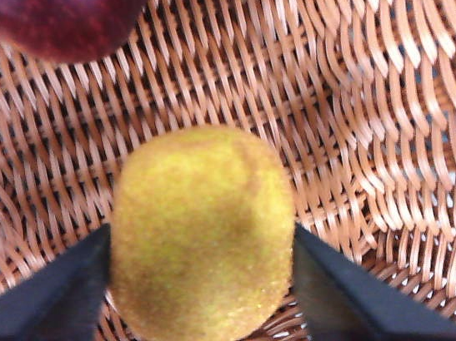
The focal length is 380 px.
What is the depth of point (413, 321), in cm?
7.0
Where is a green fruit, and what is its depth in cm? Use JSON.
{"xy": [202, 226], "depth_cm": 9.3}
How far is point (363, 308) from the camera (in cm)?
7.4
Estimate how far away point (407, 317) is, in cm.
7.1
